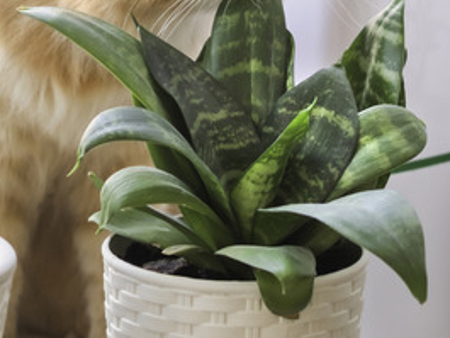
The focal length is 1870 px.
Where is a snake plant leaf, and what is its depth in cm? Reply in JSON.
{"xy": [376, 230], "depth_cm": 90.8}
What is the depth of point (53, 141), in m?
1.118
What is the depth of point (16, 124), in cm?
110.6
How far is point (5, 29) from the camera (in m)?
1.095
